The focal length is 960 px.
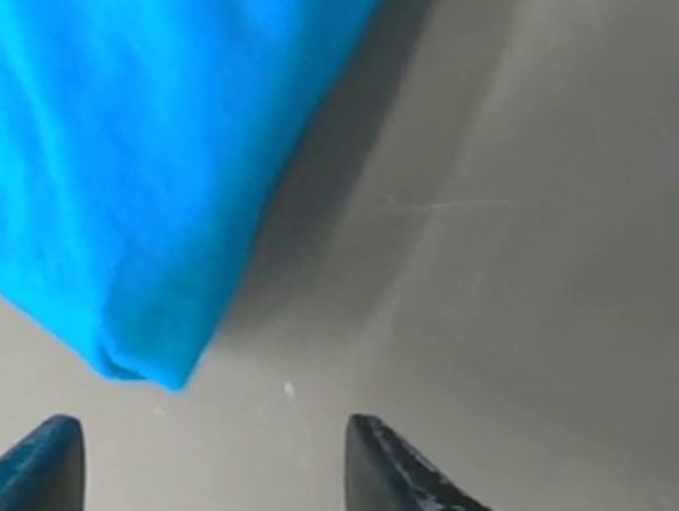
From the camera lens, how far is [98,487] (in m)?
0.217

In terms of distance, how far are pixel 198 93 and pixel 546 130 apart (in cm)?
5.4

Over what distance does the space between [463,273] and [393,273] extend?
0.013 m

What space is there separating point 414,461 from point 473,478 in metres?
0.049

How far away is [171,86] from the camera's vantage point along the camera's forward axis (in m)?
0.153

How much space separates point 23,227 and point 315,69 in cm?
6.6

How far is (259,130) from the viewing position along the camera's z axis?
0.151 metres

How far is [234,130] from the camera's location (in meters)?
0.151

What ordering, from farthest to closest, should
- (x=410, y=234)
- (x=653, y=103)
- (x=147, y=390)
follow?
(x=147, y=390), (x=410, y=234), (x=653, y=103)

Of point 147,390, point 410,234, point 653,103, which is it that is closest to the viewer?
point 653,103

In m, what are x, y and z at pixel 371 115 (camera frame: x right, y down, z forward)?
(0.005, -0.023, 0.160)

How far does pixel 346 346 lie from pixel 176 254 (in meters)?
0.036

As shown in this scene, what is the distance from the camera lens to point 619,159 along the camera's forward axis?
0.145 metres

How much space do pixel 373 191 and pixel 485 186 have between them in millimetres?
19

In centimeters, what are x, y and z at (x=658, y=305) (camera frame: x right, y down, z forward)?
(4.7, 0.8, 14.8)

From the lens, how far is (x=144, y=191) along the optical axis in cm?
16.0

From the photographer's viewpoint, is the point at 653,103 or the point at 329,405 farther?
the point at 329,405

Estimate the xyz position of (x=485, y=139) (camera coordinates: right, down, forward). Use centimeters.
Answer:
(2.2, -1.8, 15.3)

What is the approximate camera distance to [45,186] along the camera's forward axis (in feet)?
0.556

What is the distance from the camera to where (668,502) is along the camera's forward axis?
15.6 cm

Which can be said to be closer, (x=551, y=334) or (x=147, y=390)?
(x=551, y=334)

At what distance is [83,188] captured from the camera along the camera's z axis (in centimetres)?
16.4

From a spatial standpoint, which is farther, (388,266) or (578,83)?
(388,266)
